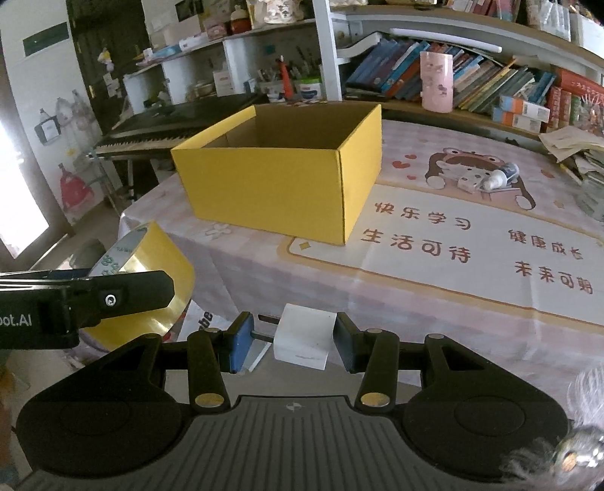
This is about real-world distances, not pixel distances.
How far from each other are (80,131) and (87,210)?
0.767 metres

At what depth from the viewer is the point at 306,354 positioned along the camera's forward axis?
0.119 metres

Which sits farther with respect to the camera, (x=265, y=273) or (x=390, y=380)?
(x=265, y=273)

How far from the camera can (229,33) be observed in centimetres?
78.2

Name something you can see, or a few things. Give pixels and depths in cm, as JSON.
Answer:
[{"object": "roll", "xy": [150, 257], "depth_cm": 13.5}, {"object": "printed mat", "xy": [471, 241], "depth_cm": 30.0}, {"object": "white plug adapter", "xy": [304, 336], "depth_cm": 12.1}]

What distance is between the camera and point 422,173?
437 mm

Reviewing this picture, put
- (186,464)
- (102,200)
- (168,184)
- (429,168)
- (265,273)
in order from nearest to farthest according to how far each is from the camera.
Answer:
1. (186,464)
2. (265,273)
3. (429,168)
4. (168,184)
5. (102,200)

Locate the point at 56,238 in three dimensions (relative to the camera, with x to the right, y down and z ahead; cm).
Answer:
(-223.6, -11.7, 199.3)

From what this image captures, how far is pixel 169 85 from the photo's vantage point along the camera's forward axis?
105.1 centimetres

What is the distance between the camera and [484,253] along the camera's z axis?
0.921ft

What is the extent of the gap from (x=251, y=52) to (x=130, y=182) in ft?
3.061

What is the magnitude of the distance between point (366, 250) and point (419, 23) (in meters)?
0.786

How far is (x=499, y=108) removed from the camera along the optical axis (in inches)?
20.19

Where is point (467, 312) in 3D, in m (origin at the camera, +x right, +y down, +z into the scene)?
(0.172, 0.059, 0.232)

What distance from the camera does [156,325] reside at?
132 millimetres

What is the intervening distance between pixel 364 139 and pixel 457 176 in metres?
0.217

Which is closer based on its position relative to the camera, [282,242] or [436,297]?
[436,297]

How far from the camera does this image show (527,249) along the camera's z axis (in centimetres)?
27.1
